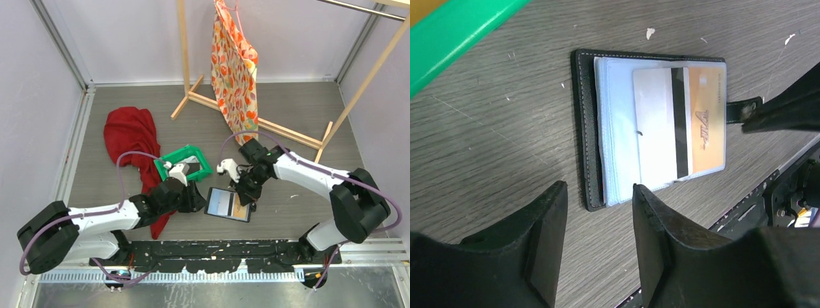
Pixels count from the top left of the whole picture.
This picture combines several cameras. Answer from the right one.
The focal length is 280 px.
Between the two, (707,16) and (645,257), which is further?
(707,16)

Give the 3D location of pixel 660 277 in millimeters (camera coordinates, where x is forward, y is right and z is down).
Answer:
(77, 12, 34)

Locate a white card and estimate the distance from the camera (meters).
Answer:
(656, 124), 0.206 meters

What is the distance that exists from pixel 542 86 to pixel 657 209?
101 millimetres

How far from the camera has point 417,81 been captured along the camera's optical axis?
0.218 ft

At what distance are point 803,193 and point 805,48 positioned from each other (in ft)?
0.630

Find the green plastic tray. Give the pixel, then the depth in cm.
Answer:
[426, 50], 6.7 cm

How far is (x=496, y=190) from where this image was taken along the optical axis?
0.152m

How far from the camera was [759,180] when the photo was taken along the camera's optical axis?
1.113 feet

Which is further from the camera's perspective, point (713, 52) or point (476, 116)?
point (713, 52)

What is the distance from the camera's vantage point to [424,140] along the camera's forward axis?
12.8 centimetres

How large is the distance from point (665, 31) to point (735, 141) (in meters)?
0.142

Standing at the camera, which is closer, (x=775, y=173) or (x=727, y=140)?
(x=727, y=140)

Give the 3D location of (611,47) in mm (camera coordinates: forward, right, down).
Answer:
(187, -3, -71)

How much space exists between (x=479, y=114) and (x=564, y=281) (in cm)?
12.0

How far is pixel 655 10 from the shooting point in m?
0.207

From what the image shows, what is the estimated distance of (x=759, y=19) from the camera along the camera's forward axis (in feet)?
0.969

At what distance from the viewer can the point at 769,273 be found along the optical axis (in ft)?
0.112

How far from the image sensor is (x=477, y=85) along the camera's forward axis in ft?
0.458
